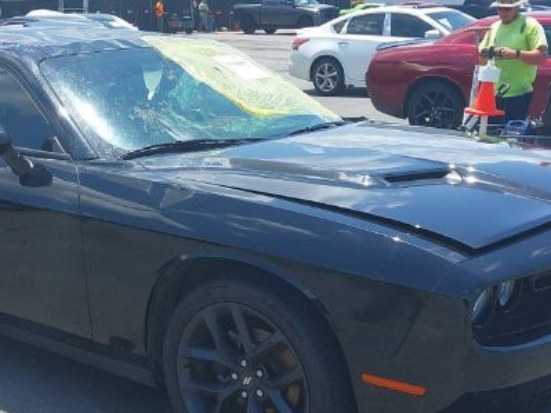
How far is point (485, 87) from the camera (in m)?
7.090
